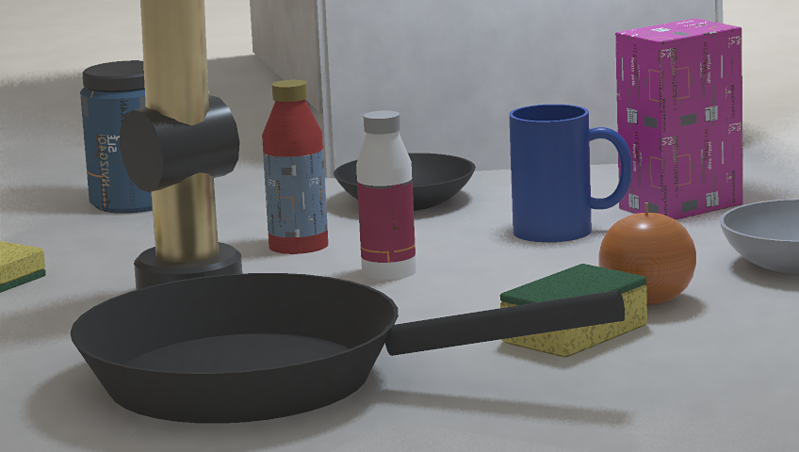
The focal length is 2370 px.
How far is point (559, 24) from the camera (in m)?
2.28
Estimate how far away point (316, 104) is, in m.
2.60
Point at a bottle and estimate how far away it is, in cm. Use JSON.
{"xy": [385, 200], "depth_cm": 195.3}
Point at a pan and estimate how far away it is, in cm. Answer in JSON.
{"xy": [279, 336], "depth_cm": 182.4}
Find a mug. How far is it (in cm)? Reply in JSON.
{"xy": [558, 171], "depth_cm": 204.2}
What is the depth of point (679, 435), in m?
1.59
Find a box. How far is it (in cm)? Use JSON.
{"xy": [681, 116], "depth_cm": 208.9}
